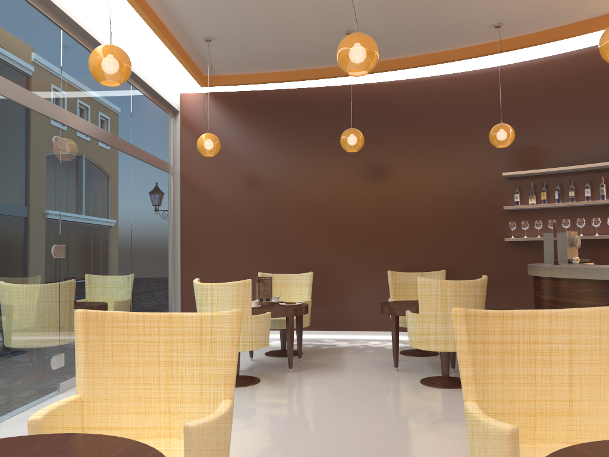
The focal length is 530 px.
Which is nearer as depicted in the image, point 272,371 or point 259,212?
point 272,371

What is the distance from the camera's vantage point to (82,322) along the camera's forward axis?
2.19 meters

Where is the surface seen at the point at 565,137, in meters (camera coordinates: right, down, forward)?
(3.36, -1.18, 6.80)

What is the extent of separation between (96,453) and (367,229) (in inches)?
258

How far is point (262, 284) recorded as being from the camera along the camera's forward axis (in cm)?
593

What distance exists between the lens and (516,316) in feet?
7.23

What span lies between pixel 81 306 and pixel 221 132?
3.83 metres

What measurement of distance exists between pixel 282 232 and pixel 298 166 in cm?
104

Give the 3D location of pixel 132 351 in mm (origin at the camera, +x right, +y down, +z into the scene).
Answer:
(-745, 533, 2289)

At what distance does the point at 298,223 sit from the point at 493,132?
10.1 feet

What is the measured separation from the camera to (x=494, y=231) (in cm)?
723

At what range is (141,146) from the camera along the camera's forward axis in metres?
6.90

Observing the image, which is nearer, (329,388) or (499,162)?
(329,388)

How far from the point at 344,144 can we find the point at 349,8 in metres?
1.53

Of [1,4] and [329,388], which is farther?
[329,388]

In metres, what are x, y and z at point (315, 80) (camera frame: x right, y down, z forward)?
(0.17, -2.25, 8.02)

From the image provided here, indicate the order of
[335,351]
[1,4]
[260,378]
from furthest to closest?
[335,351] → [260,378] → [1,4]

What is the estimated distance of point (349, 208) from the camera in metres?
7.90

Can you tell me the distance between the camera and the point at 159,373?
229 centimetres

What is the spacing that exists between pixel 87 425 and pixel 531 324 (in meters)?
1.87

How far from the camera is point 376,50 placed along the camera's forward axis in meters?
3.64

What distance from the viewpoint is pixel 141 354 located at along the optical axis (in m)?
2.29

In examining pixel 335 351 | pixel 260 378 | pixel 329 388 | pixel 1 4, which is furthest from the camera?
pixel 335 351
